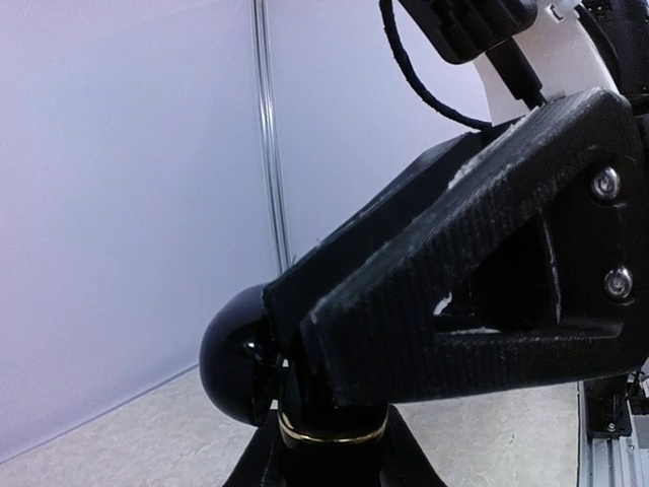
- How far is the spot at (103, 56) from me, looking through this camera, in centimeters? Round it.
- About 53 cm.
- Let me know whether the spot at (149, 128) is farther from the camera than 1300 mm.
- No.
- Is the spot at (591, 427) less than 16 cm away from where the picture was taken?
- No.
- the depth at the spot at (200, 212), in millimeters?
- About 757 mm.
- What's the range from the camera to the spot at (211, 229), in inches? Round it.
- About 31 in.
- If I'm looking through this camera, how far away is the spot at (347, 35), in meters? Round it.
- About 0.74 m.
